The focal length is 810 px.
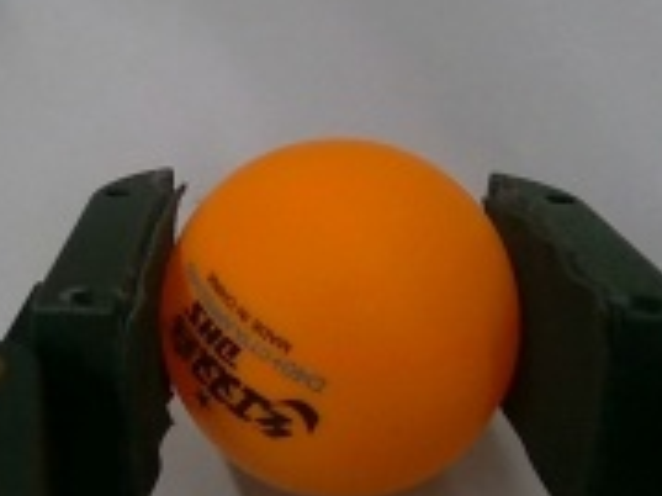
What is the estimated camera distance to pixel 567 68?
0.148 m

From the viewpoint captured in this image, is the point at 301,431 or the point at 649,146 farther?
the point at 649,146

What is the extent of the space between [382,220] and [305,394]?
0.016 m

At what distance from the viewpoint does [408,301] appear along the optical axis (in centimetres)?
6.7

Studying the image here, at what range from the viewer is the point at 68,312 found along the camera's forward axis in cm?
6.5

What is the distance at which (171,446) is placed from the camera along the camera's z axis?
0.120 meters

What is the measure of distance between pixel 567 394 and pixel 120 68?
0.346 ft

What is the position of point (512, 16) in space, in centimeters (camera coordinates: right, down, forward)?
(3.4, -4.4, 15.3)

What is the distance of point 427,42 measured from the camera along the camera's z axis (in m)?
0.150

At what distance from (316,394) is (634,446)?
27mm

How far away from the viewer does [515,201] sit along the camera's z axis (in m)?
0.088

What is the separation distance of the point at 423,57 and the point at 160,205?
79 millimetres

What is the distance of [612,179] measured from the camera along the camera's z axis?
139 mm

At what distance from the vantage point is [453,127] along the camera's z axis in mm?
143

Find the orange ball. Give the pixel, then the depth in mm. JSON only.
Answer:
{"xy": [342, 320], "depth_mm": 65}

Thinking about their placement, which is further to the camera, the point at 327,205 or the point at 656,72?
the point at 656,72

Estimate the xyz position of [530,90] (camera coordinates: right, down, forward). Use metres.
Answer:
(0.035, -0.028, 0.146)
